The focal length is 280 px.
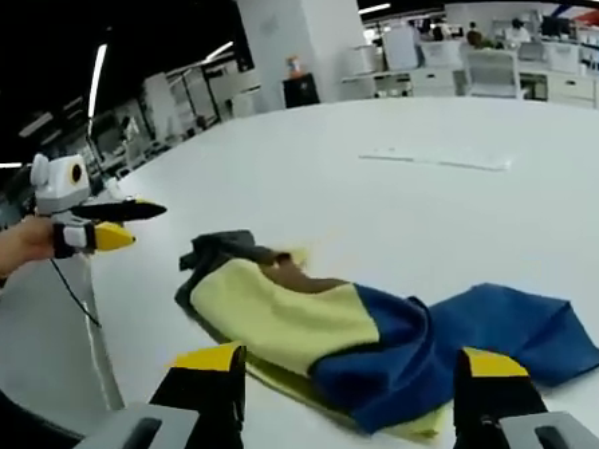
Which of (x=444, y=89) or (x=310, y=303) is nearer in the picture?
(x=310, y=303)

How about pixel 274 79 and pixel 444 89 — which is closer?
pixel 444 89

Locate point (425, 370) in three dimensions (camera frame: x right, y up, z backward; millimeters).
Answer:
(78, -97, -155)

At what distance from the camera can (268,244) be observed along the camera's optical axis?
0.388 meters

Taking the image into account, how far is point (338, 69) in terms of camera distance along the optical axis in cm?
271.5

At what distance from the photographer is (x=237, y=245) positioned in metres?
0.323

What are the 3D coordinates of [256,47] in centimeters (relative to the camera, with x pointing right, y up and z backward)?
(-60.5, 216.4, -300.8)

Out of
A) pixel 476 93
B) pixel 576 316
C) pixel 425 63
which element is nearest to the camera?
pixel 576 316

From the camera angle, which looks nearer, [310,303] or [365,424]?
[365,424]

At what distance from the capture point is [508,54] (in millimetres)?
1342

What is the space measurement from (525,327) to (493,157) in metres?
0.357

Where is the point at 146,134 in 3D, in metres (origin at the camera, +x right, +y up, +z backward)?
(-3.153, 1.757, -4.973)

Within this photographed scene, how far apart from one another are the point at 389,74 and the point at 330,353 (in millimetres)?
2592

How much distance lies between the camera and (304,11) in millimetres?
2337

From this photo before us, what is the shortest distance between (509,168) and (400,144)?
0.251 meters

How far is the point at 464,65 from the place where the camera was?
1674 mm

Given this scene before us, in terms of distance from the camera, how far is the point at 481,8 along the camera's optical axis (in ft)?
11.513

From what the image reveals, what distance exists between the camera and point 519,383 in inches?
2.32

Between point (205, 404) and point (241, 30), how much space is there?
409.2cm

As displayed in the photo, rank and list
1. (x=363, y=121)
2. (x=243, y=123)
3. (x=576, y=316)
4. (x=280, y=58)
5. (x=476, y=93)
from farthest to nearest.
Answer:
(x=280, y=58) > (x=476, y=93) > (x=243, y=123) > (x=363, y=121) > (x=576, y=316)

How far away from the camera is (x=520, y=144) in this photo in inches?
16.27

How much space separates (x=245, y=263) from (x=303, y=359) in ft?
0.407

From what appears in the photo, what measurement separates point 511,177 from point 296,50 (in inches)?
116.09
